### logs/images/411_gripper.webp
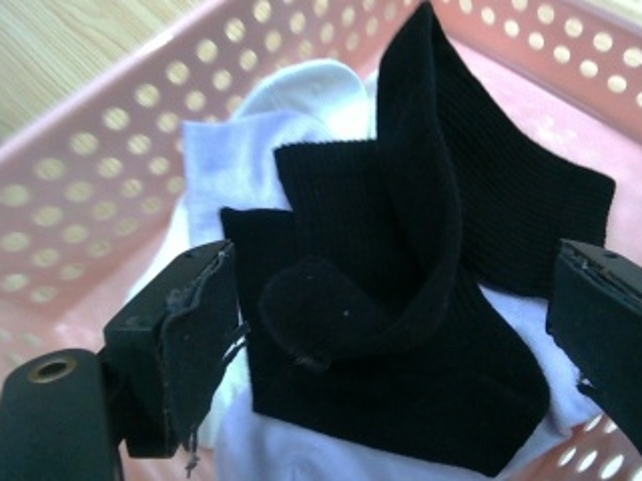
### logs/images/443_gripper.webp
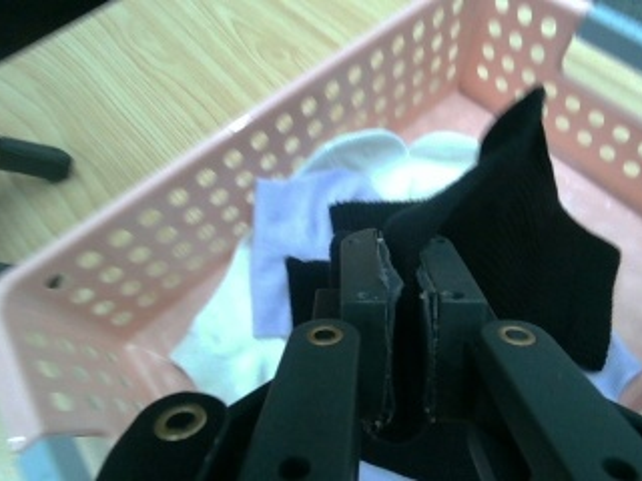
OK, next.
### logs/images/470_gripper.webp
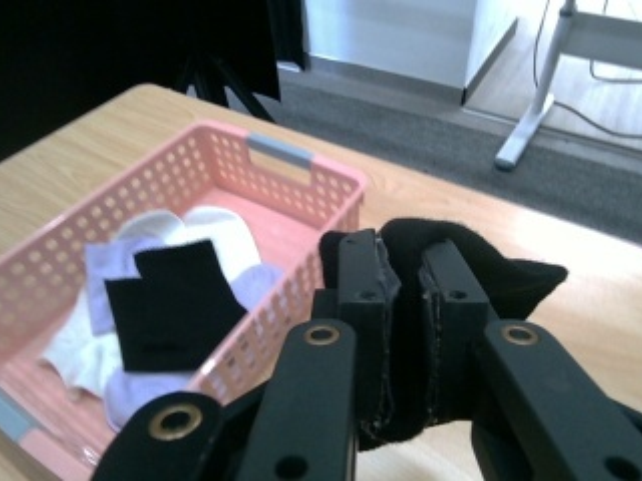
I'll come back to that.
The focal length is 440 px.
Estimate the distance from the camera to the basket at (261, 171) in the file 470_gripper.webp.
Around 18.1 inches

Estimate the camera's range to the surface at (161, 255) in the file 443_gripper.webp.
Around 8.6 inches

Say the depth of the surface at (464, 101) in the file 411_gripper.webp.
Around 6.8 inches

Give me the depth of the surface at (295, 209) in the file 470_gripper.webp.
Around 18.2 inches

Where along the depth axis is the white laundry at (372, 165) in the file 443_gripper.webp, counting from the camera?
Around 10.0 inches

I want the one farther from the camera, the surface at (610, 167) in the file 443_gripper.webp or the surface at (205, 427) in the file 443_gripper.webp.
The surface at (610, 167) in the file 443_gripper.webp

